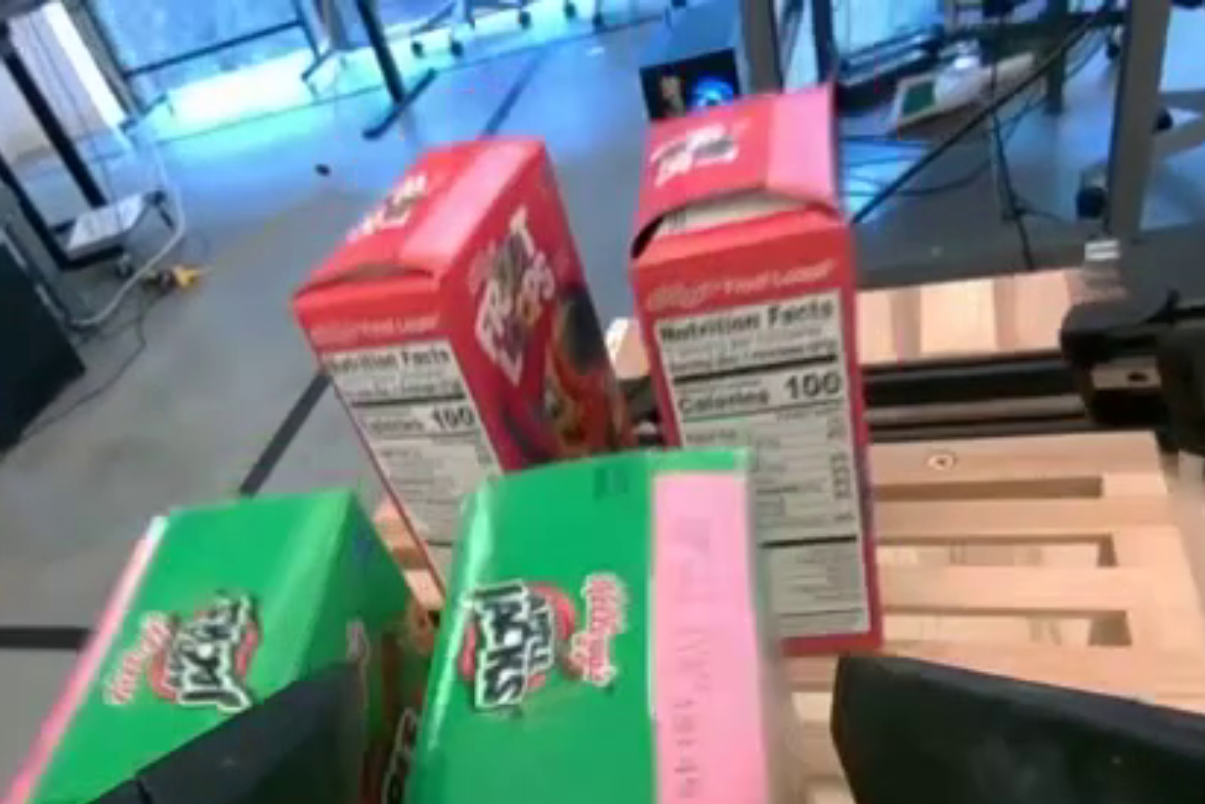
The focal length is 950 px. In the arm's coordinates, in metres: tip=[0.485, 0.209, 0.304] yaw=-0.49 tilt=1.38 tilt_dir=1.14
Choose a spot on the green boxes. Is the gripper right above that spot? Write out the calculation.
Green boxes: pixel (587, 737)
Where the gripper would land: (595, 704)
Gap right in the image ≈ 0.000 m
Gap up in the image ≈ -0.010 m
Image right, in the arm's axes = (cos(yaw), sin(yaw)) = (cos(-0.49), sin(-0.49)) = (0.882, -0.471)
Image up, in the arm's axes = (-sin(yaw), cos(yaw)) = (0.471, 0.882)
Move = gap right × image right + gap up × image up = 0.000 × (0.882, -0.471) + (-0.010) × (0.471, 0.882) = (-0.005, -0.009) m
Goal = tip + move = (0.485, 0.209) + (-0.005, -0.009) = (0.480, 0.200) m
Distance to move = √((-0.005)² + (-0.009)²) = 0.010 m
Lined up (within 0.02 m)? 0.010 < 0.02, so yes
